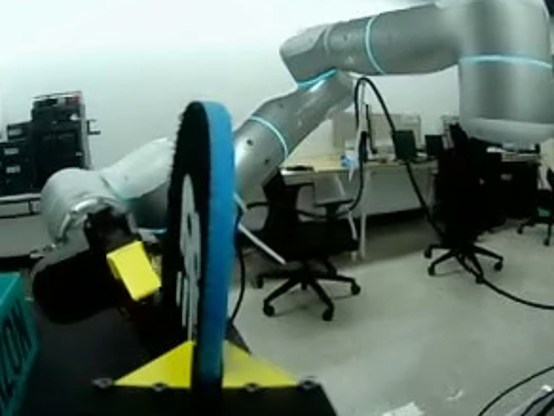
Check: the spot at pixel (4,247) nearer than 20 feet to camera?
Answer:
yes
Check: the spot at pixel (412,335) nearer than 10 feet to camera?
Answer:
yes
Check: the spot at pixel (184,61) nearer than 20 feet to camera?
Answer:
yes
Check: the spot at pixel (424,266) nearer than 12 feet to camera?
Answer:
yes
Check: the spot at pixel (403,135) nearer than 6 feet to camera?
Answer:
no
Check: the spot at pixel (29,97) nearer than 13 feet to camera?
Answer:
yes
